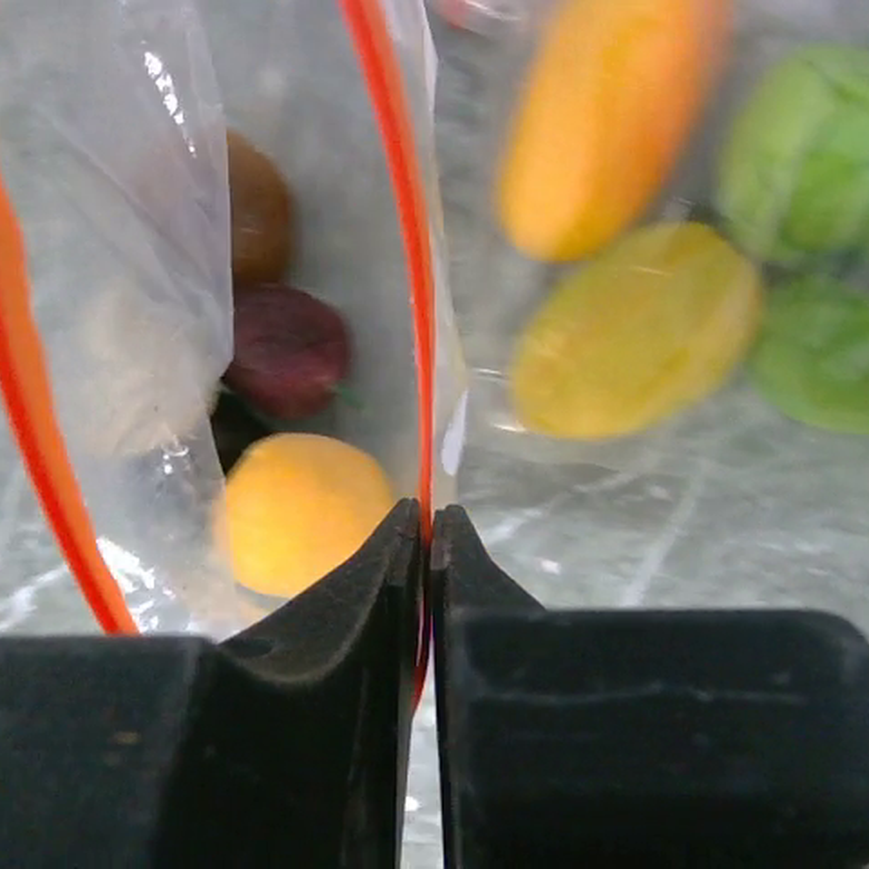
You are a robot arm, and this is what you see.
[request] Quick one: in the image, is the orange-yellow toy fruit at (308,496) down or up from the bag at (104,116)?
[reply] down
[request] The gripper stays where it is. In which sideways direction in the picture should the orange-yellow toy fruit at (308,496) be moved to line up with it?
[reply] right
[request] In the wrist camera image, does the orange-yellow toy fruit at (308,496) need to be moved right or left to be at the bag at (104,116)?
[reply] left
